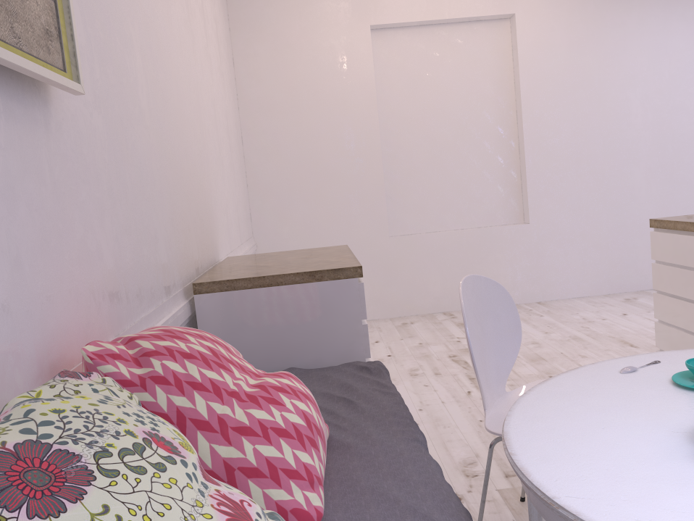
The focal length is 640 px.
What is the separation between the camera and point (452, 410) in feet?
10.5

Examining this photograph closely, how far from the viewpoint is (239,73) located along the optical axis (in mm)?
5299

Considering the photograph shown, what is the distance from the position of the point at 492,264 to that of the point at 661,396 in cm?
424

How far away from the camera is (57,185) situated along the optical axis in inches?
53.7

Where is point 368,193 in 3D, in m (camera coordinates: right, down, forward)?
(0.18, -0.57, 5.46)

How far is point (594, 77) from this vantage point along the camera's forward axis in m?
5.46

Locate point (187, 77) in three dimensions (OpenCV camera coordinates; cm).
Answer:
(-76, -87, 307)

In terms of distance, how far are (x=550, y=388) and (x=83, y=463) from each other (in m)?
1.12

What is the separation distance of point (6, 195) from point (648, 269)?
5597 millimetres

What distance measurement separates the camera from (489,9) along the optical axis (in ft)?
17.6

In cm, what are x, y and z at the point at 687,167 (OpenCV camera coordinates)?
(299, -82, 559)

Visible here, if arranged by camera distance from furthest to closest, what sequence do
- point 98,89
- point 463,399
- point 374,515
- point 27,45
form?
point 463,399
point 98,89
point 374,515
point 27,45

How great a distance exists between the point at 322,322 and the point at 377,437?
864mm

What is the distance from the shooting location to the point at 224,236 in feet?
12.3

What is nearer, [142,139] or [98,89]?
[98,89]

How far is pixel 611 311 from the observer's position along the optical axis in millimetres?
5013

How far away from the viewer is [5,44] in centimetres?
104

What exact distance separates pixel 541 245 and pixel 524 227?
0.72 feet

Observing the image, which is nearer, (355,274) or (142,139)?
(142,139)

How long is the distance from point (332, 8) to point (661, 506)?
502cm

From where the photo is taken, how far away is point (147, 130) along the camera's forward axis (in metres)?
2.18

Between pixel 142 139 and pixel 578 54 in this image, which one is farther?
pixel 578 54

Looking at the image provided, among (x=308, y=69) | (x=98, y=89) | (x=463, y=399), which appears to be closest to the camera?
(x=98, y=89)
